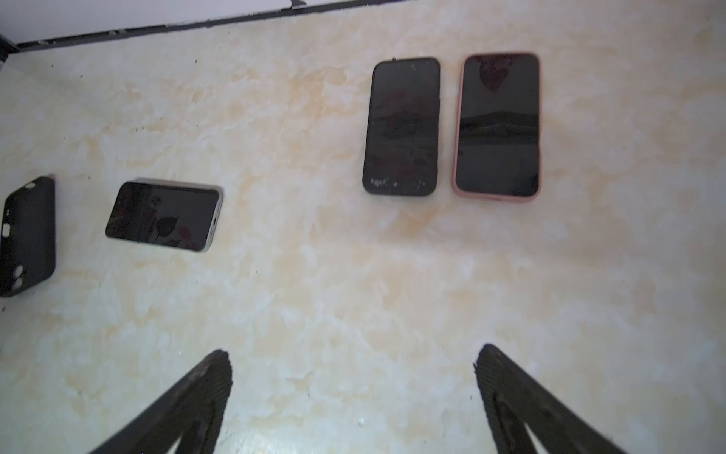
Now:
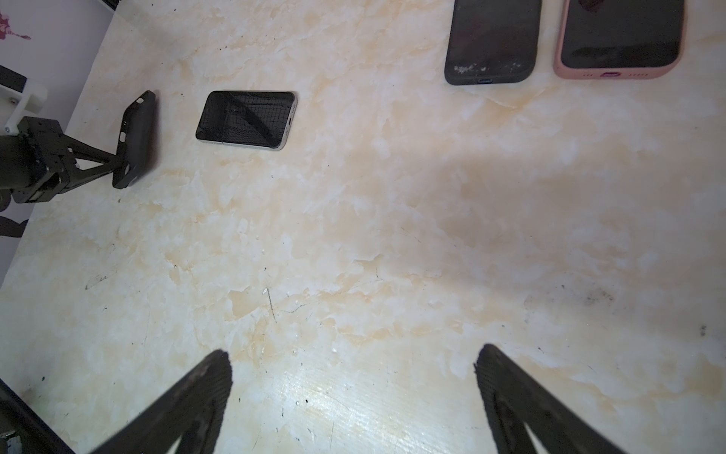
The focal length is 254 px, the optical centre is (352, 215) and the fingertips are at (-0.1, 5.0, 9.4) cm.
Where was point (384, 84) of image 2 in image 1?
[309, 187]
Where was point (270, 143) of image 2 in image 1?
[193, 245]
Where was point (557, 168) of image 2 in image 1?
[460, 281]
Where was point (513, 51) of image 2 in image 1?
[418, 171]
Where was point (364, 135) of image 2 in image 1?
[292, 240]
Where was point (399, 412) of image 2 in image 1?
out of view
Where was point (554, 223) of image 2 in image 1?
[460, 334]
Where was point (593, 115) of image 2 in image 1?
[484, 232]
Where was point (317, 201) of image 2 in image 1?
[245, 311]
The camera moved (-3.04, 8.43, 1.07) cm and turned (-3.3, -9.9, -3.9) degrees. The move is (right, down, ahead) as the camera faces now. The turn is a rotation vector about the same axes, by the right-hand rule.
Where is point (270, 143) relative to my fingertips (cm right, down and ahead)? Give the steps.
In image 1: (193, 245)
Lens distortion: small, but non-square pixels can throw off triangulation
Estimated depth ≈ 30.1 cm
Right of the camera ≈ -9.7 cm
Down from the camera ≈ -7.9 cm
Offset = (right, down, depth) - fingertips = (-9.7, -7.9, 30.1) - (-0.1, 5.0, 9.4) = (-9.6, -12.9, 20.7) cm
Between the fingers? no
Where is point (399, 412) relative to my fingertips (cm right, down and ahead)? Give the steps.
In image 1: out of view, so can't triangulate
Estimated depth ≈ 19.9 cm
Right of the camera ≈ 3.7 cm
Down from the camera ≈ 14.5 cm
Offset = (right, down, depth) - fingertips = (3.7, 14.5, 19.9) - (-0.1, 5.0, 9.4) = (3.8, 9.5, 10.5) cm
Between the fingers? no
